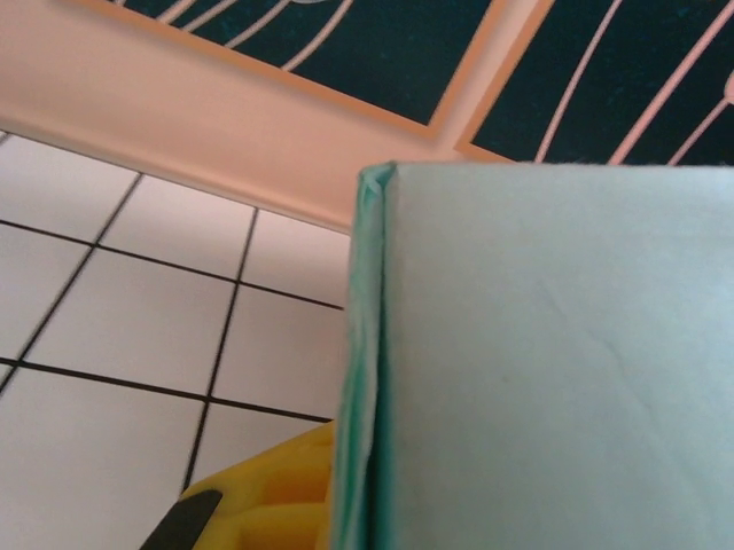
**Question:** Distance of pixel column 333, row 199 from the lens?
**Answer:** Around 44.6 cm.

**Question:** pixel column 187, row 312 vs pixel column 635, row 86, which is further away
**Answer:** Pixel column 635, row 86.

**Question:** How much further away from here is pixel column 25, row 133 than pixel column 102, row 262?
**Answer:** Around 6.2 cm.

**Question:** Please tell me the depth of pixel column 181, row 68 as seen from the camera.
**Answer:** Around 36.5 cm.

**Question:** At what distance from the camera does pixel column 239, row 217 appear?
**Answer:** Around 39.3 cm.

